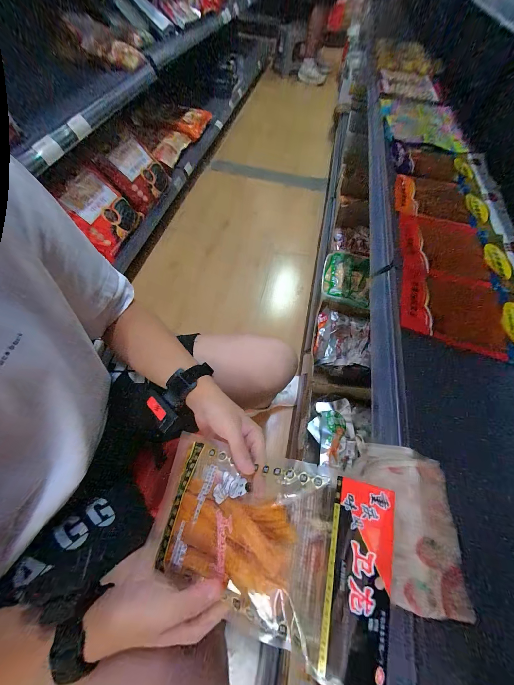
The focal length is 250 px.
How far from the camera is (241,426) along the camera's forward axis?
1.023 ft

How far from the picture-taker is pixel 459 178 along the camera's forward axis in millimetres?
649

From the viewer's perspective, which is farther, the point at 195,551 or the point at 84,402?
the point at 84,402

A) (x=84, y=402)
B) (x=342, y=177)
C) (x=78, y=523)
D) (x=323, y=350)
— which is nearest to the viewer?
(x=84, y=402)

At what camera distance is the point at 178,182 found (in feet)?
3.714

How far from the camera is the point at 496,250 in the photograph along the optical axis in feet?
1.704

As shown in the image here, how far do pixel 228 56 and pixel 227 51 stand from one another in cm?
2.3

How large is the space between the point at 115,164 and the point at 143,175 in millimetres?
101

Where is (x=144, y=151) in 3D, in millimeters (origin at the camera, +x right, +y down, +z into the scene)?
(-459, -777, 997)

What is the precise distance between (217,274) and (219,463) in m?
1.303

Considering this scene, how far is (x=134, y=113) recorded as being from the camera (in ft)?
3.324

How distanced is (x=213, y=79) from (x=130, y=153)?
1110 mm

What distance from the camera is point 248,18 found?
1489 mm

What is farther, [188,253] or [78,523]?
[188,253]

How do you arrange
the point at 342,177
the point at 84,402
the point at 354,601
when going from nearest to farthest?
the point at 354,601, the point at 84,402, the point at 342,177

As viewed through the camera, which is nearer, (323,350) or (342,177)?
(323,350)

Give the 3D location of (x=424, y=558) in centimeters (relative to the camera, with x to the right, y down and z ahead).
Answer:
(16.8, 21.7, 24.6)

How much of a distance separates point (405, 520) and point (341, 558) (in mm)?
108

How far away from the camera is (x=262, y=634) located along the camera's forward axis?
20.8cm

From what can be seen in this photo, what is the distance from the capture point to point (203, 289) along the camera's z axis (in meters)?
1.476

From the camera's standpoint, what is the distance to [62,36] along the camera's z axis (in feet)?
2.592

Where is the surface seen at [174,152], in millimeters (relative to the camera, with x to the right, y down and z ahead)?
(-397, -917, 1179)

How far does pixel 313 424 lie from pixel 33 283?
1.938ft
